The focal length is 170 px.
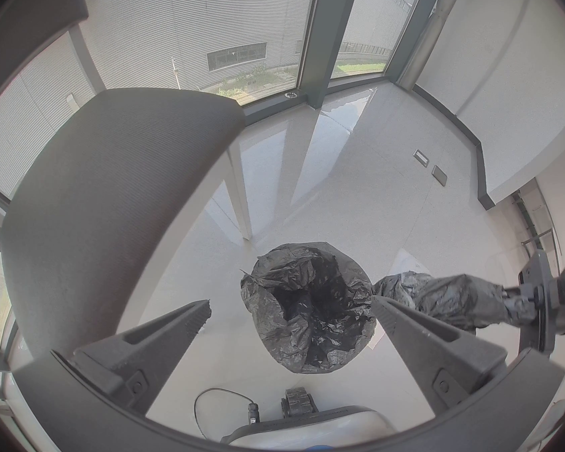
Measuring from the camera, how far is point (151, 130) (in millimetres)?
135

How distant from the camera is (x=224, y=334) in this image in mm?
447

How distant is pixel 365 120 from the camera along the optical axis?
923 millimetres

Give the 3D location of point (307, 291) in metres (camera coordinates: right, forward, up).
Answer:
(0.053, 0.354, -0.139)

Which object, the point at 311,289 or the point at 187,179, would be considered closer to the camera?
the point at 187,179

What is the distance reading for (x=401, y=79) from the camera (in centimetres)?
128.3

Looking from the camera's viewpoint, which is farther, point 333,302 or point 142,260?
point 333,302

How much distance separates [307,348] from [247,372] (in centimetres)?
30.0

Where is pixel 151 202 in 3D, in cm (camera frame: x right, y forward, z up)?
(-10.0, 11.3, 1.7)

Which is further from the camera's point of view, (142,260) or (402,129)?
(402,129)

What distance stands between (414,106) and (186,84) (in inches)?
76.83

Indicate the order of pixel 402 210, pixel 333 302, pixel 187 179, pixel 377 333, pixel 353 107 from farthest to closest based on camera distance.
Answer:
pixel 353 107 → pixel 402 210 → pixel 377 333 → pixel 333 302 → pixel 187 179

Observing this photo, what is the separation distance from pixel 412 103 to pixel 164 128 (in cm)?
211.9

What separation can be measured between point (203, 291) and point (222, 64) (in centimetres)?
83.2

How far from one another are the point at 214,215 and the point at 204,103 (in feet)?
1.507

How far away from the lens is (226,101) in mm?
164

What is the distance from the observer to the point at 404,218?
0.672 meters

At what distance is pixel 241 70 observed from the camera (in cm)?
57.3

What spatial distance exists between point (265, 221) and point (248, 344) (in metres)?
0.392

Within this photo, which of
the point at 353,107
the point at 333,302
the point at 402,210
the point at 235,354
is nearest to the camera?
the point at 333,302

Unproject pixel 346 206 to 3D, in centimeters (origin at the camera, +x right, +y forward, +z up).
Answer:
(25.4, 65.6, 7.6)

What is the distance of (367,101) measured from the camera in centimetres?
104.1

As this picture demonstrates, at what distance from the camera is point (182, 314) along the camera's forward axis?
71 mm
